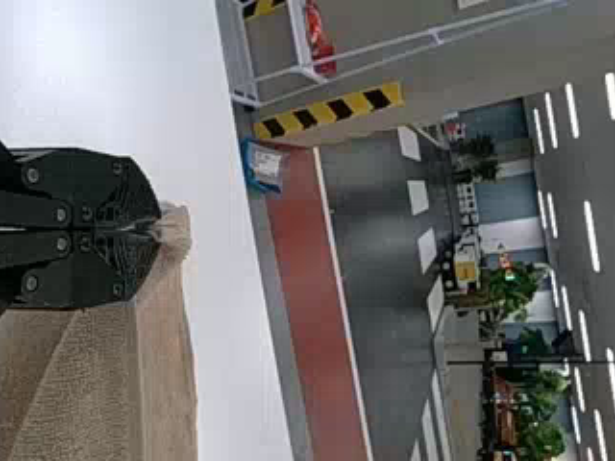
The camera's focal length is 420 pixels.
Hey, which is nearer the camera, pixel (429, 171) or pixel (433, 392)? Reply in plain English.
pixel (433, 392)

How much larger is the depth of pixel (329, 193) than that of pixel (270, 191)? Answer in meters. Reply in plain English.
Looks like 1.08 m.

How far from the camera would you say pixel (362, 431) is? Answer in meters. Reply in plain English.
Around 3.13 m.

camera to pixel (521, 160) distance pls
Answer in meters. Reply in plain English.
Roughly 11.89 m.

